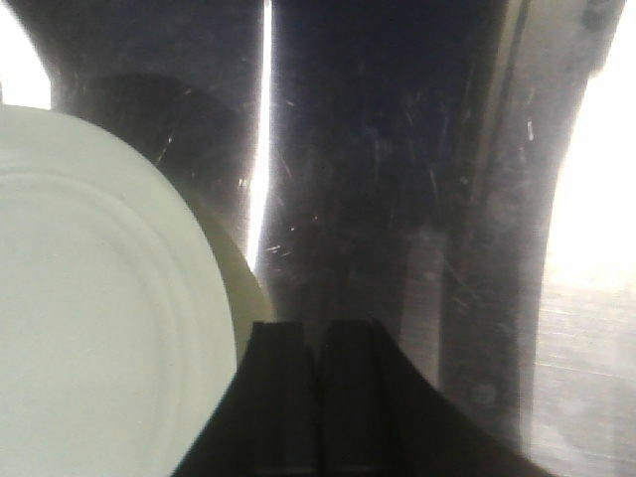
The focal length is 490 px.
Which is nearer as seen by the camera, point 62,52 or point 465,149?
point 465,149

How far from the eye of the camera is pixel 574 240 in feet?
0.61

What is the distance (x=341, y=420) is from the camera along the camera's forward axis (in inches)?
3.17

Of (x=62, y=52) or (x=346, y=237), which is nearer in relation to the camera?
(x=346, y=237)

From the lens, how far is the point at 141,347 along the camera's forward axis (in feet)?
0.63

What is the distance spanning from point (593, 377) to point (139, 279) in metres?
0.17

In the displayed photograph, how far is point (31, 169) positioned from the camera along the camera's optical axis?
0.668ft

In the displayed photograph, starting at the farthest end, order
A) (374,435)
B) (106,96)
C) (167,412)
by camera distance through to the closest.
(106,96)
(167,412)
(374,435)

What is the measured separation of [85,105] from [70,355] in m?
0.11

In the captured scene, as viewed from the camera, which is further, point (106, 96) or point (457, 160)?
point (106, 96)

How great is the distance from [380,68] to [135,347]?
15.4cm

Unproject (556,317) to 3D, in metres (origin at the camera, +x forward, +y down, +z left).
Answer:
(0.181, 0.035, -0.088)

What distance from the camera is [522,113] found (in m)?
0.20

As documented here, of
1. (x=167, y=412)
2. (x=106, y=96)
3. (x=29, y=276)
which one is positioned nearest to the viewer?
(x=167, y=412)

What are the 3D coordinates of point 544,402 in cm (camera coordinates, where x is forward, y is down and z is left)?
(17.6, 6.4, -8.0)

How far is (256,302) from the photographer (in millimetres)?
199

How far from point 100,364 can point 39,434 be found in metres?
0.04

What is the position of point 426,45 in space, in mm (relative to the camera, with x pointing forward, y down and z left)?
(216, -77, -48)

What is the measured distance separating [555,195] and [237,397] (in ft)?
0.51

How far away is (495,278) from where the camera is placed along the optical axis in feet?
0.61

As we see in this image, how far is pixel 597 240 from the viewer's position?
18.5 cm

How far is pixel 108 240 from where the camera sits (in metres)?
0.20

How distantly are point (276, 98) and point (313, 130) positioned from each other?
0.02m
